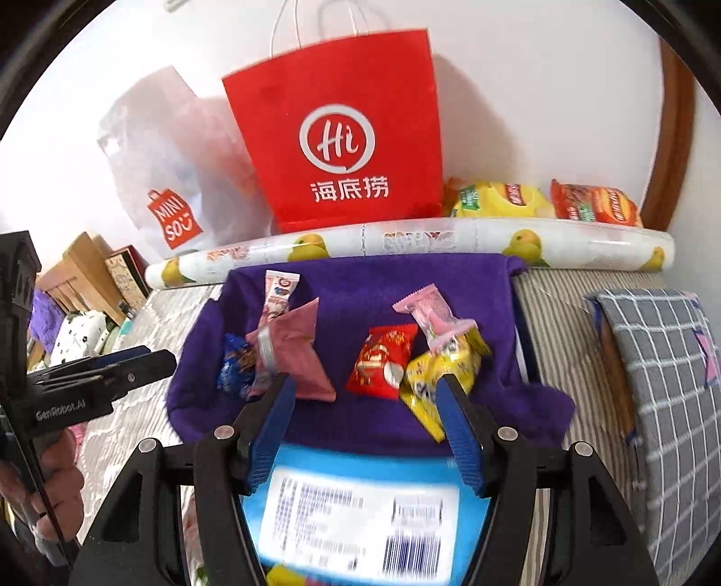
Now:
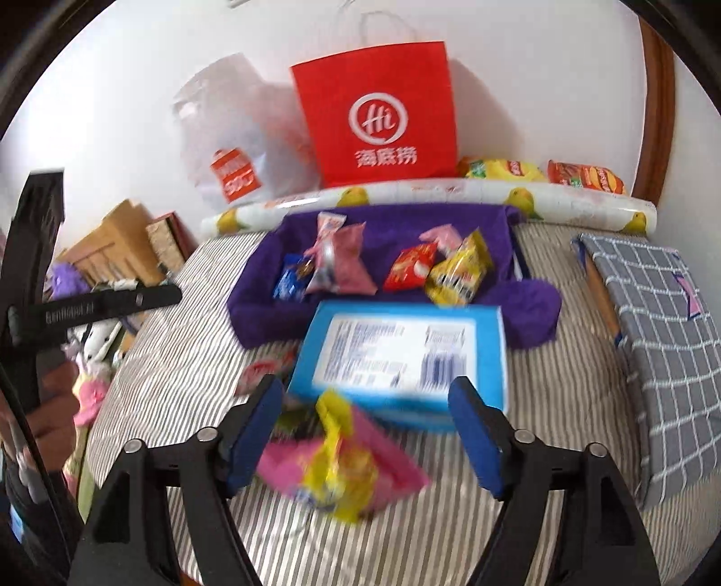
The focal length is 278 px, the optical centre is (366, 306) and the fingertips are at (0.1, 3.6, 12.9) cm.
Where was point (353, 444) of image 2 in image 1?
out of view
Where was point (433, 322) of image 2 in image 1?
[401, 491]
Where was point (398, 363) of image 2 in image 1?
[355, 545]
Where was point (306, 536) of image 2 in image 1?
out of view
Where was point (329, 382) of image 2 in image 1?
[277, 556]
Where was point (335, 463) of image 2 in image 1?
out of view
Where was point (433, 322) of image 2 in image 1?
[402, 489]
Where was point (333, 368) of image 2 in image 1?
[280, 538]
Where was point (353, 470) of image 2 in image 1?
out of view
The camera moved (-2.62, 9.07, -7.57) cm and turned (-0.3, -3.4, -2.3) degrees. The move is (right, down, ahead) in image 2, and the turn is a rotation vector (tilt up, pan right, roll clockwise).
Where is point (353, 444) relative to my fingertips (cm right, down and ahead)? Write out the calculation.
In image 1: out of view, so can't triangulate
Depth by eye ≈ 14.9 cm
Right of the camera ≈ -0.8 cm
Down from the camera ≈ 8.2 cm
Offset = (right, down, depth) - fingertips = (-0.8, 8.2, 14.9) - (0.1, 3.6, 12.9) = (-0.9, 4.6, 2.0) cm
Would closing now pinch that exact spot? no
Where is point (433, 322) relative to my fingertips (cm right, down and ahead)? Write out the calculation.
In image 1: (401, 491)
Lens distortion: too large to triangulate
Depth by eye ≈ 20.3 cm
Right of the camera = (x - centre x) · depth / focal length = (433 - 366) · 20.3 / 278 = 4.9 cm
Down from the camera = (y - centre y) · depth / focal length = (322 - 306) · 20.3 / 278 = 1.2 cm
Offset = (right, down, depth) - fingertips = (4.9, 1.2, 20.3) - (0.1, 3.6, 12.9) = (4.8, -2.4, 7.4) cm
Would closing now pinch that exact spot? no
